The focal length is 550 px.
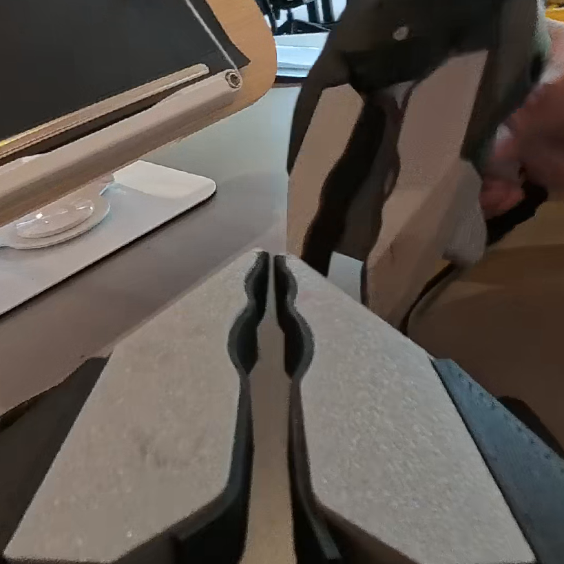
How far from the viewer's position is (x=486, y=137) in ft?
0.567

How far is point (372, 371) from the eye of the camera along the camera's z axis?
0.303 ft

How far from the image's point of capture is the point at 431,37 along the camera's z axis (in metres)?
0.199

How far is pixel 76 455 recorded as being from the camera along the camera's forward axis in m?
0.076

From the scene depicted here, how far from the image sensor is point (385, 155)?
228mm

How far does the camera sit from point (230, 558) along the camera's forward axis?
7.4cm

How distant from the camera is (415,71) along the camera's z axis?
0.216m
